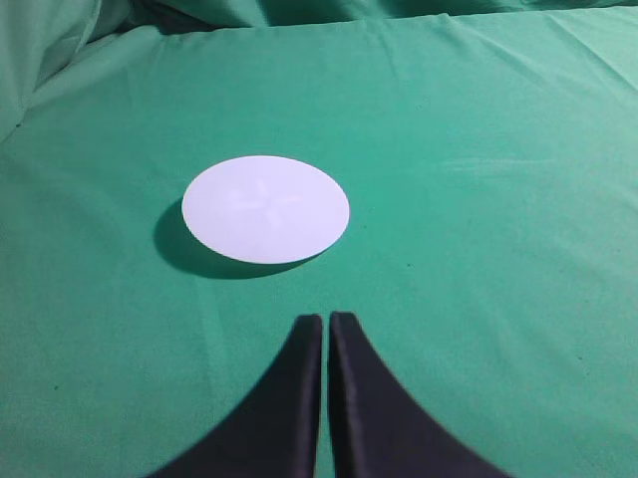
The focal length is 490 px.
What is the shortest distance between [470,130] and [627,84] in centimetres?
18.9

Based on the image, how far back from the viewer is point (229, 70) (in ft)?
1.813

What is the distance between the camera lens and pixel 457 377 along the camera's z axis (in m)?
0.245

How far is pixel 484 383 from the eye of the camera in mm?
242

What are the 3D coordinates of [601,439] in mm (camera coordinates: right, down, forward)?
(126, 97, 220)

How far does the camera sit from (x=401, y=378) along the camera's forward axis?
0.246 m

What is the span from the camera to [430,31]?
624mm

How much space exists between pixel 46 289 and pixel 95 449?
0.117 m

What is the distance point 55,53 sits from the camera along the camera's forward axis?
541 mm

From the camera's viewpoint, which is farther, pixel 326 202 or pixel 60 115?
pixel 60 115

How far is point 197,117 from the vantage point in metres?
0.469

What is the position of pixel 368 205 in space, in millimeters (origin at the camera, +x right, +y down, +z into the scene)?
(36, -12, 355)

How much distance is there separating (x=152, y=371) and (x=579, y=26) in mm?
642

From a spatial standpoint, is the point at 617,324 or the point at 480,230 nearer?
the point at 617,324

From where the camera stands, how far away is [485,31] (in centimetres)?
61.9

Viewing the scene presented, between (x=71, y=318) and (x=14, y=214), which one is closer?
(x=71, y=318)

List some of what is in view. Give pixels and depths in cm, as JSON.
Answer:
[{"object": "flat white round plate", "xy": [266, 209], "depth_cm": 34.2}]

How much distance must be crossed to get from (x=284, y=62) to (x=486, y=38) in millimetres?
248
